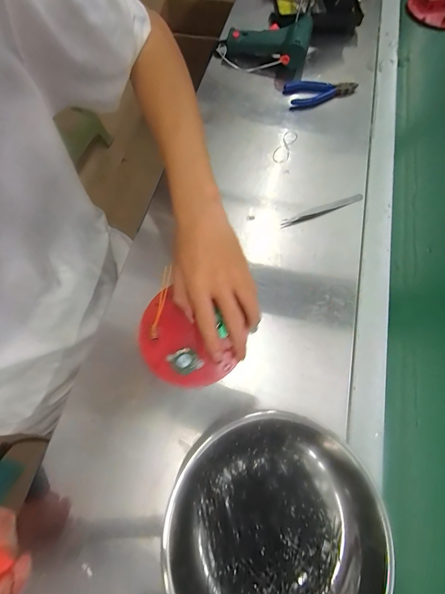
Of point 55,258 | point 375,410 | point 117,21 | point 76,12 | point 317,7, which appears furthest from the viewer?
point 317,7

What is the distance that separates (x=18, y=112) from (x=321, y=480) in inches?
17.79

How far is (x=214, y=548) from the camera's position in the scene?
277 millimetres

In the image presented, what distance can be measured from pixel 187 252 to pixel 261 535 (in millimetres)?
277

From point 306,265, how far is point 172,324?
0.202 metres

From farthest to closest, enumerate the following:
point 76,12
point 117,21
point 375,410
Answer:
1. point 375,410
2. point 117,21
3. point 76,12

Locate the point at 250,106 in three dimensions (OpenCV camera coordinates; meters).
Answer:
(0.052, -0.351, 0.503)

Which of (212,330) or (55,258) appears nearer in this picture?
(212,330)

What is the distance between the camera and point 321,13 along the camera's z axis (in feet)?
1.627

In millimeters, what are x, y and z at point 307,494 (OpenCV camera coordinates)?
(84, 192, 290)

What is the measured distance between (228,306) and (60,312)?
237mm

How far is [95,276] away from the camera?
0.434m

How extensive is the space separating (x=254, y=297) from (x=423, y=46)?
0.710 meters

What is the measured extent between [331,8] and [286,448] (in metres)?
0.733

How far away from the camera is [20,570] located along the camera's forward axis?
23.2 centimetres

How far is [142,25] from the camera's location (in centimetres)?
28.4

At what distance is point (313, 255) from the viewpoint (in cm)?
38.5

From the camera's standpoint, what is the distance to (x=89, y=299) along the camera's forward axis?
0.428m

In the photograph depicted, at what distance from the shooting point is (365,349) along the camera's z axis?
34.1cm

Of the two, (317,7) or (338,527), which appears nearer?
(338,527)

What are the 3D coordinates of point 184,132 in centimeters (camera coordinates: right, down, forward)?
(-4.2, -18.7, 31.4)

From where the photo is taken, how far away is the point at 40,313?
0.367m

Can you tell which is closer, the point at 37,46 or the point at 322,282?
the point at 37,46
